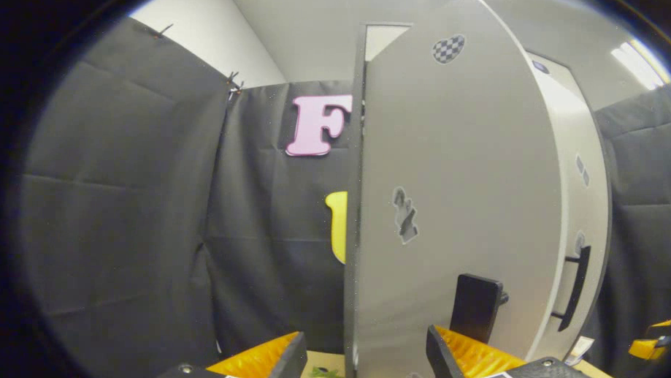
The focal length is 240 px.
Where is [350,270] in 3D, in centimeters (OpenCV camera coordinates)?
(2.2, 14.2, 34.0)

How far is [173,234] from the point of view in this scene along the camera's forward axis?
0.736 m

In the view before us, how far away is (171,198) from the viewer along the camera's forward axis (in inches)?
30.05

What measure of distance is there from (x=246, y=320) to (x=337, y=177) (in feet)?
2.667

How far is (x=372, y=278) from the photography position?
299mm

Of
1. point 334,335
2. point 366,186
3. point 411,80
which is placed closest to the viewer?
point 411,80

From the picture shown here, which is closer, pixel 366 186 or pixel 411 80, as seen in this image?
pixel 411 80

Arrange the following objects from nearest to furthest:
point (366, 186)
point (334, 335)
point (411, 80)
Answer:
point (411, 80) < point (366, 186) < point (334, 335)

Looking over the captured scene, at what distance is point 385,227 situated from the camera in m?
0.285

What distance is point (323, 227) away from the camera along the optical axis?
90.8 centimetres

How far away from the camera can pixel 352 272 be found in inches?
13.30

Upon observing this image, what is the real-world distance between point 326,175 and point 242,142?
0.460 metres

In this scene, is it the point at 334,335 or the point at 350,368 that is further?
the point at 334,335

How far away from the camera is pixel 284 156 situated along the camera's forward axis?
999mm

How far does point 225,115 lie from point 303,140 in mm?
487

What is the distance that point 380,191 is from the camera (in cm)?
30.6

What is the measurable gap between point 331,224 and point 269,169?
38.3cm

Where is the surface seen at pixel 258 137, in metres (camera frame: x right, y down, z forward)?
(-0.361, -0.277, 1.034)

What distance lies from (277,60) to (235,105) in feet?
5.463

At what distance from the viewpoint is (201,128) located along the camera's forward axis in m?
0.958

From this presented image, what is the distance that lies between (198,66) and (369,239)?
1.260 m

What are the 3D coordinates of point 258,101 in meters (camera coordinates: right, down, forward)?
(-0.405, -0.519, 1.096)

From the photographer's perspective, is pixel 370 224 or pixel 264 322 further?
pixel 264 322
